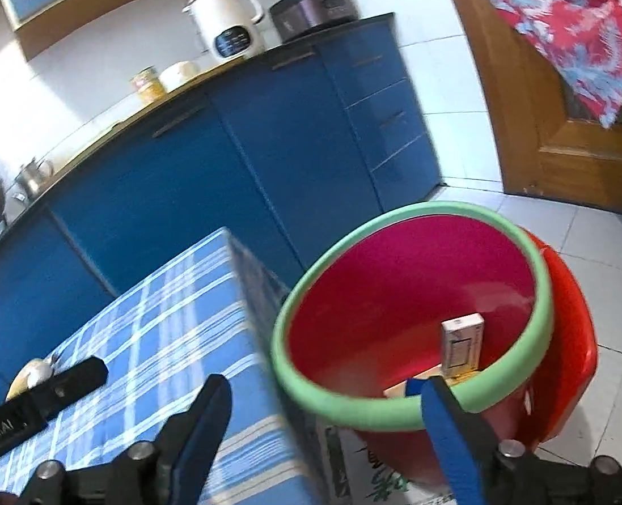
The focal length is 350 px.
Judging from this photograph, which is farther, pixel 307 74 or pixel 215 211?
pixel 307 74

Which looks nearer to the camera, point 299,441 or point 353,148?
point 299,441

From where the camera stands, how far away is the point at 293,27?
1134 millimetres

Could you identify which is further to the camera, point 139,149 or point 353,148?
point 353,148

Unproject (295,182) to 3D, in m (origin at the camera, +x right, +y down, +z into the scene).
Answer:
(-0.045, -0.204, 1.003)

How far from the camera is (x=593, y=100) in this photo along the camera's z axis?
55.1 centimetres

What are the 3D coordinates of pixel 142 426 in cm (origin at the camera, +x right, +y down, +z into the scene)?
(-15.3, 14.9, 25.4)

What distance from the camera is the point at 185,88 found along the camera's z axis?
0.743 m

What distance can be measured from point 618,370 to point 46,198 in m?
1.340

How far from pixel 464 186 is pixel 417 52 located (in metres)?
0.598

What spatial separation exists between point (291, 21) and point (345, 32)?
276 millimetres

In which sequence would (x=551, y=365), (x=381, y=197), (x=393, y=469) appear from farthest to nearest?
1. (x=381, y=197)
2. (x=393, y=469)
3. (x=551, y=365)

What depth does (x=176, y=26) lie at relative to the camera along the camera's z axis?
111.4 centimetres

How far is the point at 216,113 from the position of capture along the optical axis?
817mm

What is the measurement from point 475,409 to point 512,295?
0.580ft

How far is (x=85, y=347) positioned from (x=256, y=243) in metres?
0.581

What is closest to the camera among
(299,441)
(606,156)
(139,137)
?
(299,441)

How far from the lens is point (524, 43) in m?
0.774

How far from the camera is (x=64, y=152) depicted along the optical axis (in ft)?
3.240

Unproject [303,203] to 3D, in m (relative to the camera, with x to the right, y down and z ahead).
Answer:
(-0.024, -0.148, 1.034)

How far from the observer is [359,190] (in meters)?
1.156

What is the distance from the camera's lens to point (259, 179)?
93.0 centimetres

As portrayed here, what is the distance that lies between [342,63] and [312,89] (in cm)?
16.1
